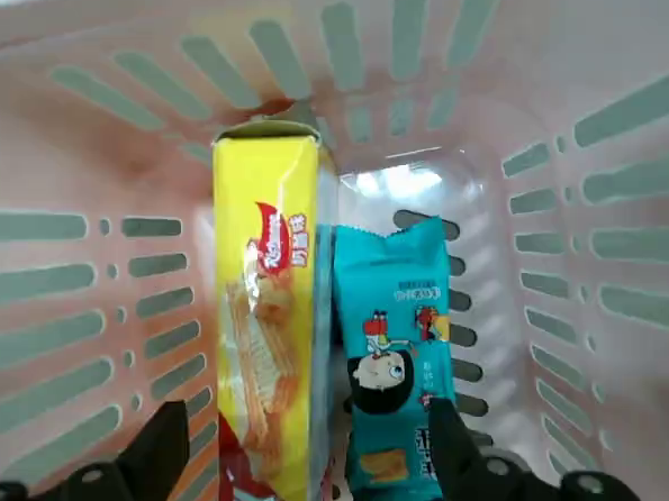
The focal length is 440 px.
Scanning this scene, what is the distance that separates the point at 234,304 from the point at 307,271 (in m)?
0.024

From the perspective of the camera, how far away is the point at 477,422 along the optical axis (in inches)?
8.67

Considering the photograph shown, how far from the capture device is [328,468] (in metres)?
0.198

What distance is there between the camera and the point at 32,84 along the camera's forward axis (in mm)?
103

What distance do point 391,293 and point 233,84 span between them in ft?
0.356

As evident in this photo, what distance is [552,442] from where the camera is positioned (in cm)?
19.3

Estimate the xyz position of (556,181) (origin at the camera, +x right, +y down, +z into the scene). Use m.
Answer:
(0.077, -0.024, 0.150)

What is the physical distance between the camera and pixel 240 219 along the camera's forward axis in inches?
5.16

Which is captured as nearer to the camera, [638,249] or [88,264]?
[638,249]

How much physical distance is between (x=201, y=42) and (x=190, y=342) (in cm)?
14.5

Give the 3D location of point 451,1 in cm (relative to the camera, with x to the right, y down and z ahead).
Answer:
(2.7, -5.7, 9.8)

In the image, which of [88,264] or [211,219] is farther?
[211,219]

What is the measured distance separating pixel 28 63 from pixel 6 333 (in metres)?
0.069

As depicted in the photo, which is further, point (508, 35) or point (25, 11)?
point (508, 35)

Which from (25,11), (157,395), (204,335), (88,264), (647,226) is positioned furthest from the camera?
(204,335)

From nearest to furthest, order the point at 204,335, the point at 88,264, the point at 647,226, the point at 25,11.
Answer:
the point at 25,11
the point at 647,226
the point at 88,264
the point at 204,335

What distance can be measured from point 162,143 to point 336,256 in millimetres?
86

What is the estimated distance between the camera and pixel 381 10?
0.098 m

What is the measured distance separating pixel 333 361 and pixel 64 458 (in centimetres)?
11.1

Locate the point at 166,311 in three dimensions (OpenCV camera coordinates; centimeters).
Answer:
(-7.3, 2.7, 19.0)

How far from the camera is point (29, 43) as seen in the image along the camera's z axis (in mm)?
90

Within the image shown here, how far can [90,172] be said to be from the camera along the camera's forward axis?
148 millimetres

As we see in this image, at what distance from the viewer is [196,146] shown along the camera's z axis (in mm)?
170
